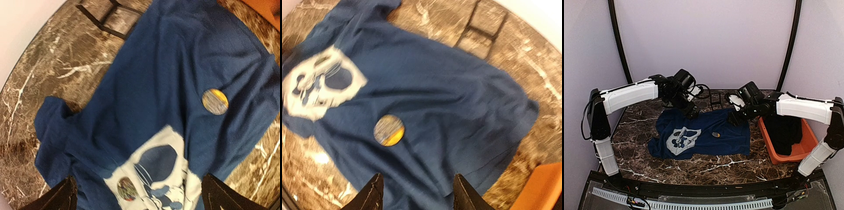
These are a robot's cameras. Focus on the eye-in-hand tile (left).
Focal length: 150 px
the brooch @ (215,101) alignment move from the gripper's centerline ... Right: 121 millimeters; up: 5 millimeters
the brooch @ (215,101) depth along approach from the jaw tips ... 138 millimeters
